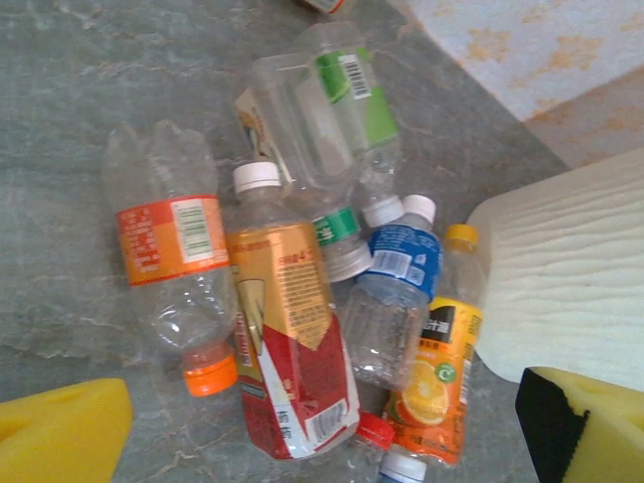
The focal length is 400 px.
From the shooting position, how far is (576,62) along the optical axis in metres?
0.45

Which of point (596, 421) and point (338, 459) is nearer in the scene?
point (596, 421)

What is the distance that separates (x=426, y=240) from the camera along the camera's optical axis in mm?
310

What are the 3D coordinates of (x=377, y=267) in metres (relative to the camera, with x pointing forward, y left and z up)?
(0.304, -0.047, -0.019)

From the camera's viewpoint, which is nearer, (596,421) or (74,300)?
(596,421)

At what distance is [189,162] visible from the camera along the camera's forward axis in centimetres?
21.9

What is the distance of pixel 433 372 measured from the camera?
1.018 feet

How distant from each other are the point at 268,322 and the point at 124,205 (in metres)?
0.10

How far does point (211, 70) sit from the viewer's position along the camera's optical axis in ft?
0.97

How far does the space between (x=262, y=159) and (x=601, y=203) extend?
26.9 centimetres

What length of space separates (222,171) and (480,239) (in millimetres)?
264

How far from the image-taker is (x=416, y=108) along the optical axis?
426 millimetres

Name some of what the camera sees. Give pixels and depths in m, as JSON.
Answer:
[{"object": "red-and-gold bottle", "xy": [288, 342], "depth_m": 0.229}]

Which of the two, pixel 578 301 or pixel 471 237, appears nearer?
pixel 578 301

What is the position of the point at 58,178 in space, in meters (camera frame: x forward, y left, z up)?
(0.232, 0.152, 0.038)

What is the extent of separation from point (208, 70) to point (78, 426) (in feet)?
0.90

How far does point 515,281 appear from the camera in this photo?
348mm

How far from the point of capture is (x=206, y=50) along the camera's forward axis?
0.974 feet
